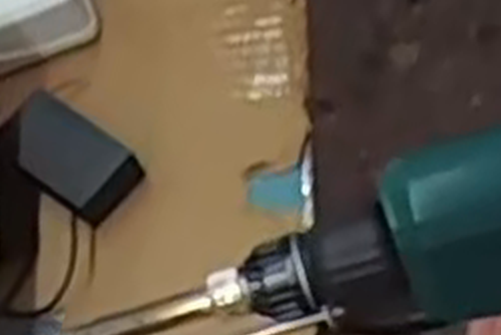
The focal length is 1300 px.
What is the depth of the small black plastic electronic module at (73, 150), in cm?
46.9
